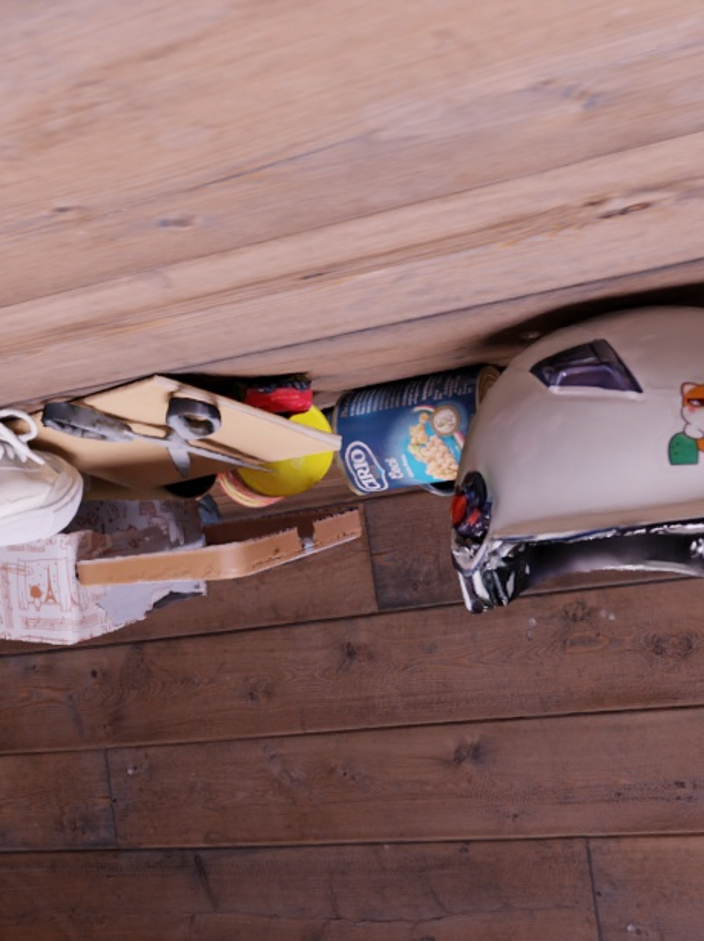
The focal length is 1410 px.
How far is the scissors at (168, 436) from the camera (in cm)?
87.5
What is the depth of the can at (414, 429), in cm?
99.4
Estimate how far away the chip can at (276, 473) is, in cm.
107.6
